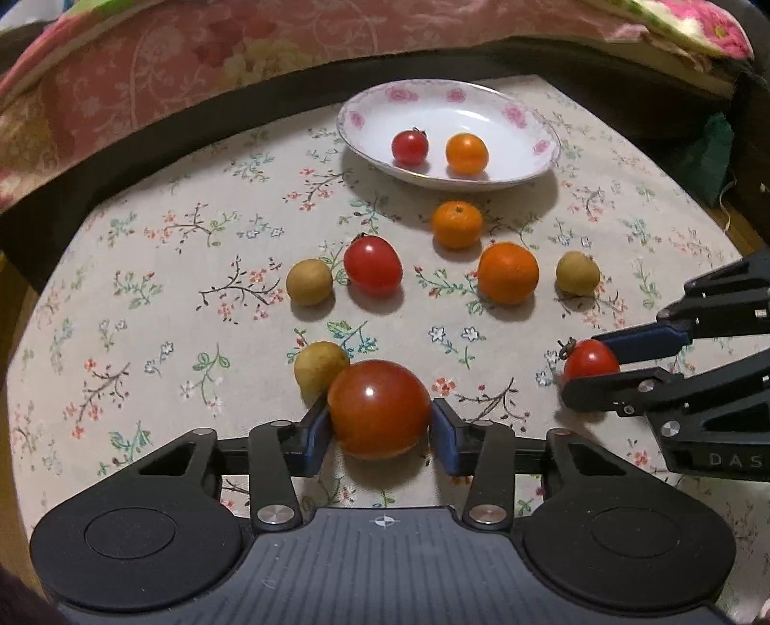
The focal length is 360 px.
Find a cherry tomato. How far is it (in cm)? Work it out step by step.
Pixel: (373, 265)
Endpoints: (349, 246), (398, 285)
Span in the image = √((398 - 349)² + (285 - 246)²) = 63 px
Physical span ≈ 3.4 cm
Depth = focal length × physical span / span in the image = 360 × 3.4 / 63 = 19.4 cm
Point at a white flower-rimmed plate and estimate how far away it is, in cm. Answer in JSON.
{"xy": [522, 144], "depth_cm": 27.2}
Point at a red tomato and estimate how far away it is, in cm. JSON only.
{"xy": [589, 356], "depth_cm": 15.0}
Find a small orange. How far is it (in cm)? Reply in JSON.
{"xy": [509, 272], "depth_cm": 18.5}
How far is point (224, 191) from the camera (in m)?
0.26
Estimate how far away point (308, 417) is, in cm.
12.6
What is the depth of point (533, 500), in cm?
14.6
